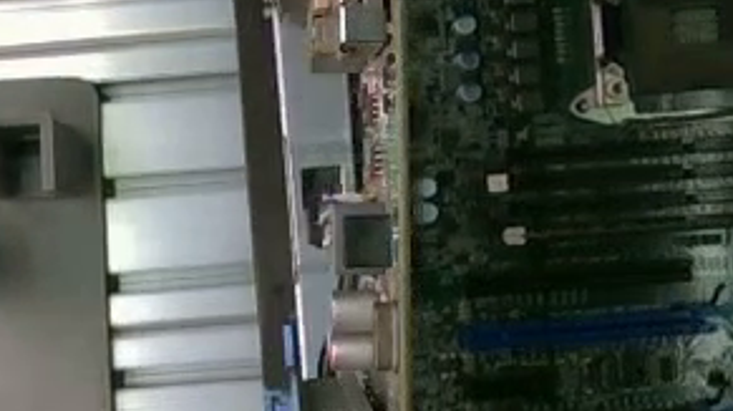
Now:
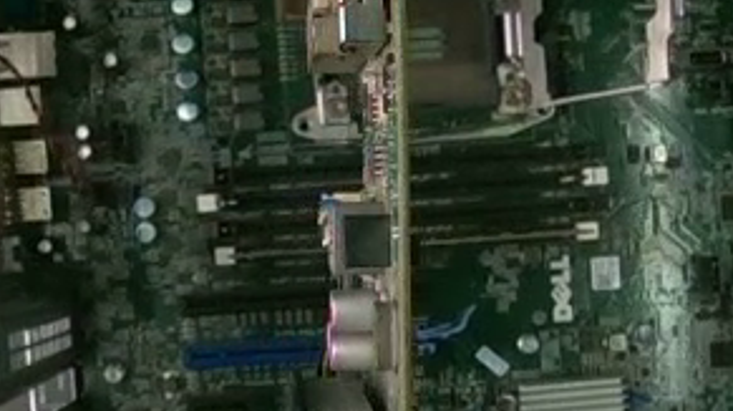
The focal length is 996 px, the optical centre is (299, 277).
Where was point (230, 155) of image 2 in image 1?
[508, 136]
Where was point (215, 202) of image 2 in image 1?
[506, 183]
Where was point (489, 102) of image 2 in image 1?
out of view
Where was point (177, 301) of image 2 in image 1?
[454, 281]
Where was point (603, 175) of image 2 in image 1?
out of view
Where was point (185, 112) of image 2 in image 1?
[464, 93]
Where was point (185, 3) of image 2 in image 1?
out of view
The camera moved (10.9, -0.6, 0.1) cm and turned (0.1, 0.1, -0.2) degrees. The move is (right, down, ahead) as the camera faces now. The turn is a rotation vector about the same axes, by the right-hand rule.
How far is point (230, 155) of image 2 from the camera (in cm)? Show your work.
Same point in image 1: (508, 136)
Lens distortion: small
With the camera's turn undone = (508, 136) rotated by (-0.1, -0.1, 0.2) degrees = (507, 139)
Disparity in x = 507 − 230 = 277 px
Pixels from centre = 507 − 299 = 208 px
Depth = (focal length × move right − pixels from centre × move ahead) ÷ disparity = (996 × 10.9 − 208 × 0.1) ÷ 277 = (10856.4 − 20.8) ÷ 277 = 10835.6 ÷ 277 = 39.1 cm
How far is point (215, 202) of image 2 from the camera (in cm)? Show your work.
Same point in image 1: (506, 183)
Lens distortion: small
With the camera's turn undone = (506, 183) rotated by (-0.1, -0.1, 0.2) degrees = (504, 186)
Disparity in x = 504 − 215 = 289 px
Pixels from centre = 504 − 299 = 205 px
Depth = (focal length × move right − pixels from centre × move ahead) ÷ disparity = (996 × 10.9 − 205 × 0.1) ÷ 289 = (10856.4 − 20.5) ÷ 289 = 10835.9 ÷ 289 = 37.5 cm
